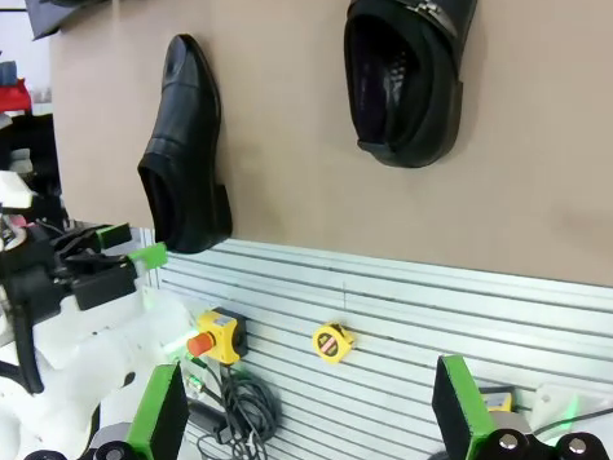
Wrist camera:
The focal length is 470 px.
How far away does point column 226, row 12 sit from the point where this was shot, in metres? I'd estimate 0.527 metres.
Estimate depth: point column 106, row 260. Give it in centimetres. Roughly 42.9 centimetres from the viewpoint.
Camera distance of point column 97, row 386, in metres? The camera is 0.732 metres from point column 97, row 386.
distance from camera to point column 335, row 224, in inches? It's 19.8 inches away.
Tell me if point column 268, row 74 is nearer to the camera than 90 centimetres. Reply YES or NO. YES.
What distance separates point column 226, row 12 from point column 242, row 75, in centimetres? roughly 8.6 centimetres
